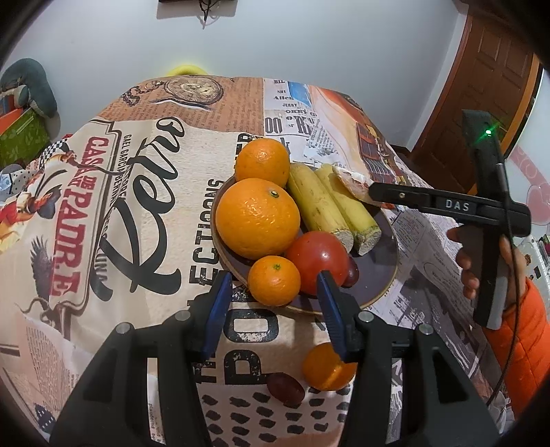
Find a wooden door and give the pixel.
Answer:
[487, 79]

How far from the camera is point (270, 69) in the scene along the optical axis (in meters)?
1.006

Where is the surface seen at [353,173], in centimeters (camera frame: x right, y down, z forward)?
(7.6, -4.7, 19.4)

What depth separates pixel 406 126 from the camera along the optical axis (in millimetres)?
1655

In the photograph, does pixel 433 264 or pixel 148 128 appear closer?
pixel 433 264

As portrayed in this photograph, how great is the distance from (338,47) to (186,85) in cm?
115.9

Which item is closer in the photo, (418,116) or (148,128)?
(148,128)

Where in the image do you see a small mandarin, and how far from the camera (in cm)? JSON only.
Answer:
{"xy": [274, 280], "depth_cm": 12.4}

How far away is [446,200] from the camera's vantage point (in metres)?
0.124

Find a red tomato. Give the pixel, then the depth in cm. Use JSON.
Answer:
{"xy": [317, 261], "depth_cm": 14.1}

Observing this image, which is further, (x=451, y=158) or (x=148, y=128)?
(x=451, y=158)

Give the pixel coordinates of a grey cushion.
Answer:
(31, 86)

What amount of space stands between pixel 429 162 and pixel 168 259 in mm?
2265

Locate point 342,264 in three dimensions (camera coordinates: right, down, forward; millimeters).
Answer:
(49, 31, 147)

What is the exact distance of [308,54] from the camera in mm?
969

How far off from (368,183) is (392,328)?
0.157 m

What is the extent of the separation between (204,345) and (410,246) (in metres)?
0.261

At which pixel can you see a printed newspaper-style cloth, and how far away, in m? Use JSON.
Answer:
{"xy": [137, 206], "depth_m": 0.183}

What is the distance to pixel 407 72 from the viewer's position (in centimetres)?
114.6

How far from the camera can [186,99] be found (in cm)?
32.5

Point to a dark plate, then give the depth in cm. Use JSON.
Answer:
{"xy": [374, 275], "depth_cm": 18.1}

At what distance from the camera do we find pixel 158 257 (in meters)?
0.159

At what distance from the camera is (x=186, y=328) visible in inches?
2.74
